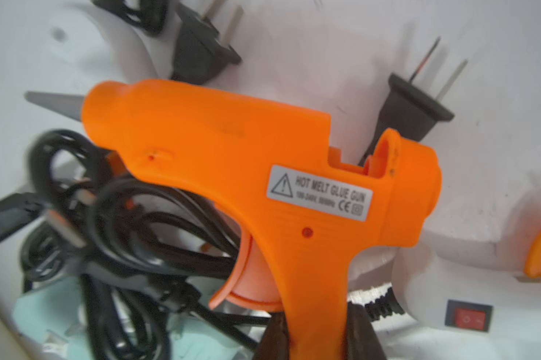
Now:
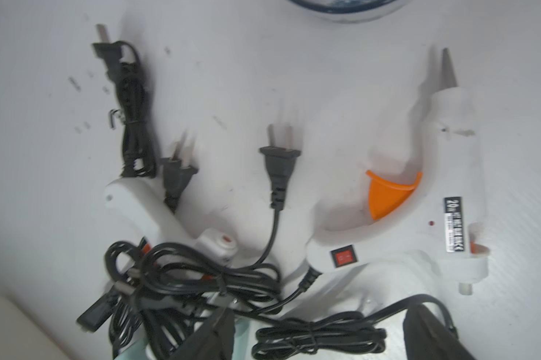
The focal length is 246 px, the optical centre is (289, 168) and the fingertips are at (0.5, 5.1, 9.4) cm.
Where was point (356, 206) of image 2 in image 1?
[488, 235]
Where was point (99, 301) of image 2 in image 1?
[7, 202]
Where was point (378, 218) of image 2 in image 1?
out of view
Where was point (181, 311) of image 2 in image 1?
[158, 302]
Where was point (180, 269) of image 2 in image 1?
[171, 226]
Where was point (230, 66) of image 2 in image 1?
out of view
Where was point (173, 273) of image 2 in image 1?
[157, 230]
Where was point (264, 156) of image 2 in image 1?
[389, 92]
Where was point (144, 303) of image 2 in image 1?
[94, 270]
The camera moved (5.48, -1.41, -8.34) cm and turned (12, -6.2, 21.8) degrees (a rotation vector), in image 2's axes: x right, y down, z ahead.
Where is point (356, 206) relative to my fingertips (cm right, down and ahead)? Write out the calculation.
Same point in image 1: (488, 235)
Lens distortion: small
Corrected for the turn = (488, 235) rotated by (-12, 6.2, -21.8) degrees = (572, 203)
Shift in x = 572 − 356 = 216 px
Pixels from centre = 572 − 289 = 283 px
Depth = (focal length × move right − pixels from centre × move ahead) / shift = (246 × 5.48 − 283 × (-8.34)) / 216 = (1348.08 − (-2360.22)) / 216 = 3708.3 / 216 = 17.2 cm
Right of the camera ≈ 4.7 cm
Down from the camera ≈ 2.5 cm
Offset = (right, down, depth) − fingertips = (4.7, 2.5, 17.2) − (0.5, 5.1, 9.4) = (4.2, -2.6, 7.8) cm
If I closed now, would that point be between the fingertips? no
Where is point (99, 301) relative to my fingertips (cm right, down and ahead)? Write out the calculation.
Same point in image 1: (7, 202)
Lens distortion: small, but non-square pixels can throw off triangulation
Estimated depth ≈ 21.1 cm
Right of the camera ≈ -16.4 cm
Down from the camera ≈ 10.6 cm
Offset = (right, down, depth) − fingertips = (-16.4, 10.6, 21.1) − (0.5, 5.1, 9.4) = (-16.9, 5.5, 11.7) cm
If I closed now, would that point be between the fingertips? no
